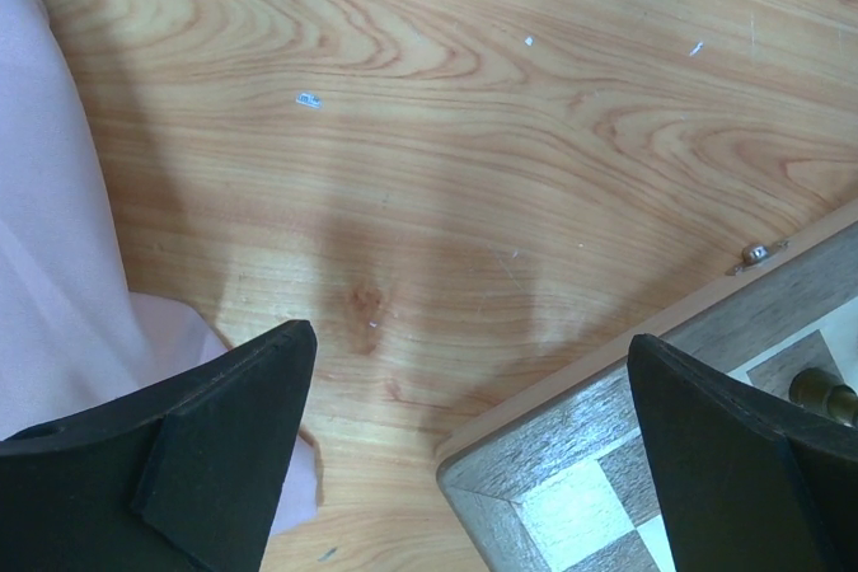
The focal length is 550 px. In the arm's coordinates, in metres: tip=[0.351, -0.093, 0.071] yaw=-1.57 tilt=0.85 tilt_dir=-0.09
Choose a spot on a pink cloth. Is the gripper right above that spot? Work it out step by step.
Pink cloth: at (43, 342)
Going straight down, the gripper lands at: (455, 316)
Offset right in the image ≈ -0.112 m
Offset up in the image ≈ -0.002 m
Image right, in the arm's axes = (cos(yaw), sin(yaw)) = (cos(-1.57), sin(-1.57)) = (0.001, -1.000)
Image up, in the arm's axes = (-sin(yaw), cos(yaw)) = (1.000, 0.001)
Move = offset right × image right + offset up × image up = -0.112 × (0.001, -1.000) + (-0.002) × (1.000, 0.001) = (-0.002, 0.112) m
Goal = tip + move = (0.351, -0.093) + (-0.002, 0.112) = (0.349, 0.019) m
Distance to move = √((-0.002)² + 0.112²) = 0.112 m
Lined up (within 0.02 m)? 0.112 ≥ 0.02, so no
